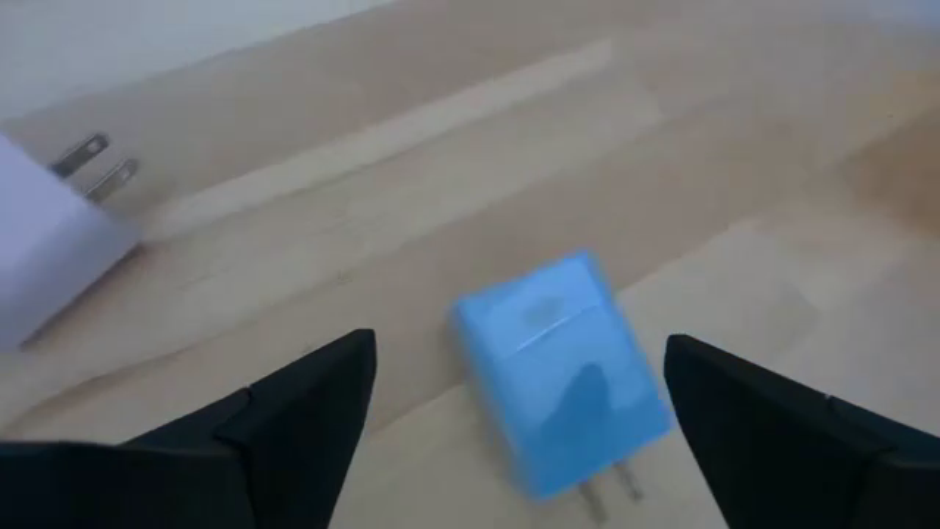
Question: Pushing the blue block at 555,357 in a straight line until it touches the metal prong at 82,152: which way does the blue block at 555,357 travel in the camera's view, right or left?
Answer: left

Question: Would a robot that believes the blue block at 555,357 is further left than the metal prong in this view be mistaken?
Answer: yes

